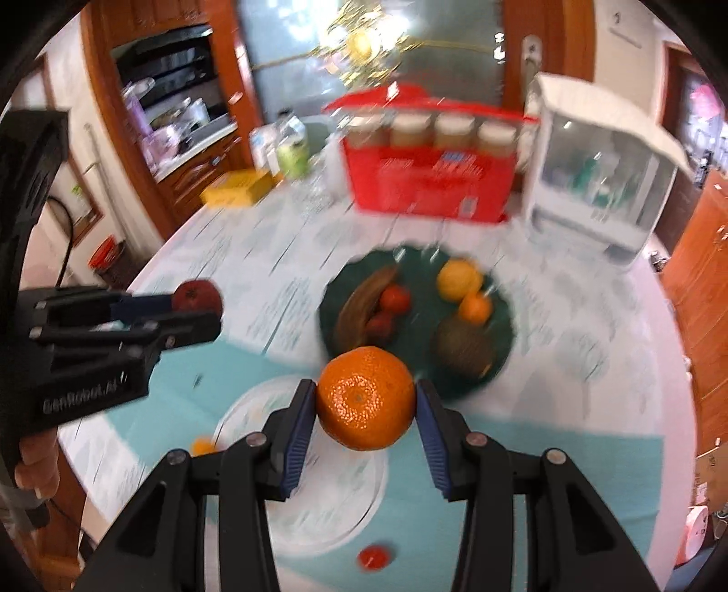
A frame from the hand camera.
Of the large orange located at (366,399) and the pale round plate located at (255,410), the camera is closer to the large orange.
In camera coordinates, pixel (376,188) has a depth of 441 mm.
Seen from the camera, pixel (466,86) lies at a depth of 405 mm.
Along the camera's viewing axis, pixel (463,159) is 352 mm out.
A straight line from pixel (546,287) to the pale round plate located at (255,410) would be 432 mm long.
